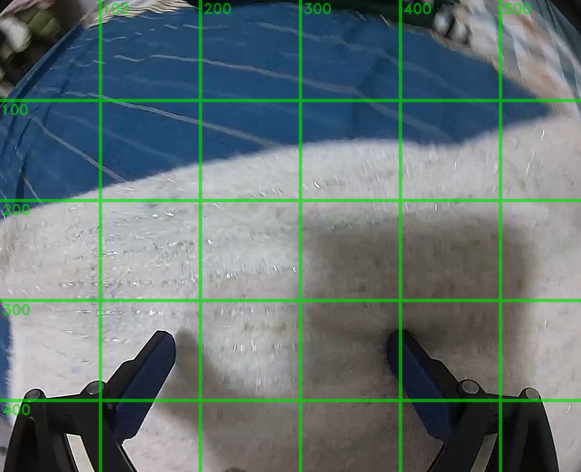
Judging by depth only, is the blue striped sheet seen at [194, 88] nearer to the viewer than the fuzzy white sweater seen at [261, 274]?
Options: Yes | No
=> No
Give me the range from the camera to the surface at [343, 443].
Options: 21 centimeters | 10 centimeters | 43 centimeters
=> 10 centimeters
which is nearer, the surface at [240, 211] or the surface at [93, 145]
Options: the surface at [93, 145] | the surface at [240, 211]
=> the surface at [240, 211]
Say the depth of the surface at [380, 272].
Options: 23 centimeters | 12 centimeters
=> 12 centimeters
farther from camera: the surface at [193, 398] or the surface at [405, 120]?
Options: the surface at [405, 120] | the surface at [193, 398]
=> the surface at [405, 120]
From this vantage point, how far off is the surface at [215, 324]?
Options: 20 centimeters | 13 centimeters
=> 13 centimeters
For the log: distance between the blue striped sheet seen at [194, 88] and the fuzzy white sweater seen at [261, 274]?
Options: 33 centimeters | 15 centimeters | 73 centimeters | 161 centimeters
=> 15 centimeters
